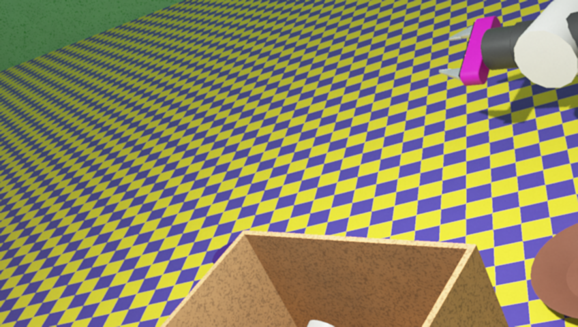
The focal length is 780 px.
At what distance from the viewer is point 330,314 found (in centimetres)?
114.8

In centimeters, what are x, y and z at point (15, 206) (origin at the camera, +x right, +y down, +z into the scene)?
(-80.4, 12.5, 228.5)

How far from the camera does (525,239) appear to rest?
121.3cm

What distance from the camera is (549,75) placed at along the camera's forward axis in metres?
1.272

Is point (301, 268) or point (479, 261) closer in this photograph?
point (479, 261)

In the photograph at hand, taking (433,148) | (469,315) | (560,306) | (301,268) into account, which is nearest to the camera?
(469,315)

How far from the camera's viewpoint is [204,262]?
5.129ft

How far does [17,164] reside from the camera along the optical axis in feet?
8.544

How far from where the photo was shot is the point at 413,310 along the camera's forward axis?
1.032 metres

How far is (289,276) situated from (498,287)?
0.310 metres

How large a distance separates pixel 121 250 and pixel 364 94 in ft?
2.264

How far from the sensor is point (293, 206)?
5.249ft

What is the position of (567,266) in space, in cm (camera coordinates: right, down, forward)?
(40.1, 14.8, 112.0)

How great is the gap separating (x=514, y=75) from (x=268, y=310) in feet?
2.702

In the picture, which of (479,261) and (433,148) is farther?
(433,148)

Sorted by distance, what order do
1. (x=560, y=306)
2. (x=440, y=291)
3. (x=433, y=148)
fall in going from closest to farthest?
(x=440, y=291)
(x=560, y=306)
(x=433, y=148)

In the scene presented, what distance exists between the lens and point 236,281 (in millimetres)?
1127

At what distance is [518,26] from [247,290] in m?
0.631

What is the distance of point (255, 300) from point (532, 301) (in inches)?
15.67

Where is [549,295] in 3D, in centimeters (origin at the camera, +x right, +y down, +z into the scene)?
(35.9, 18.2, 107.2)

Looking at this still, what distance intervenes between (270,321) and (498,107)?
702mm

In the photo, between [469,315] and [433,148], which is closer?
[469,315]

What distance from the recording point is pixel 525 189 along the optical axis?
1319mm
